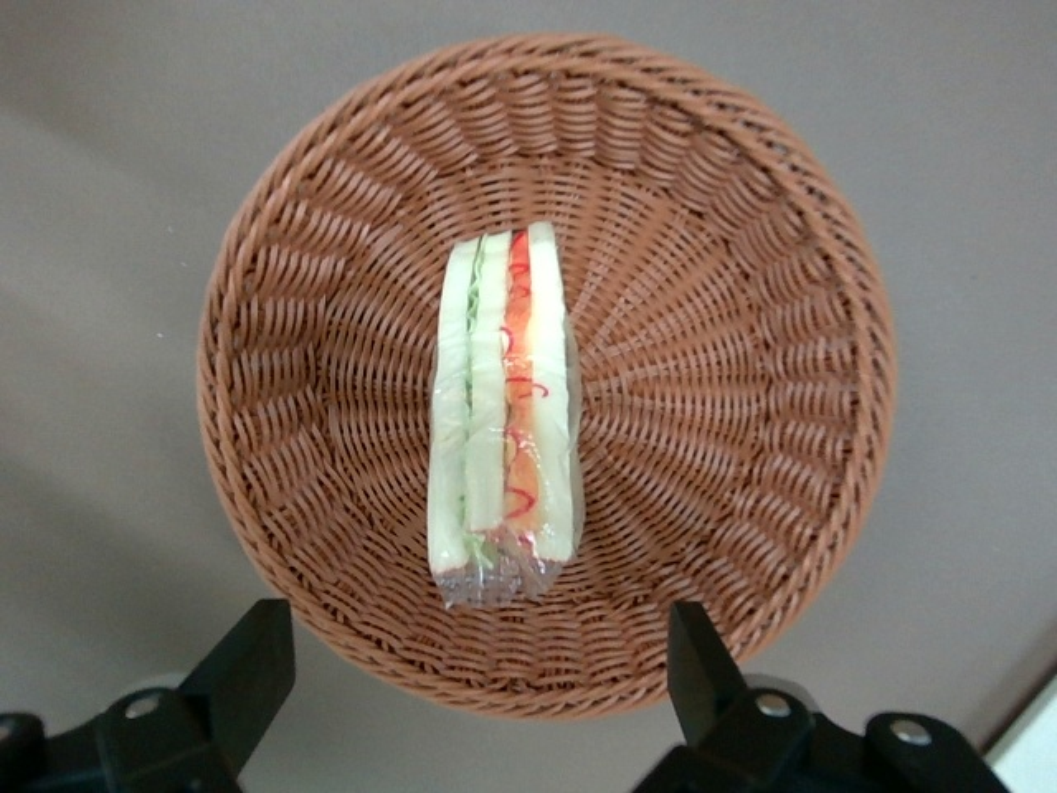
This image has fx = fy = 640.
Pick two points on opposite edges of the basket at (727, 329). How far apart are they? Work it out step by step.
Physical span: about 29.2 cm
Opposite edges: (231, 523), (859, 228)
Span in pixels = sqrt((859 - 231)^2 + (523 - 228)^2) = 694 px
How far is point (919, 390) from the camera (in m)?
0.319
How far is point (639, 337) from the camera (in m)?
0.303
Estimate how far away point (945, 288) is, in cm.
30.9
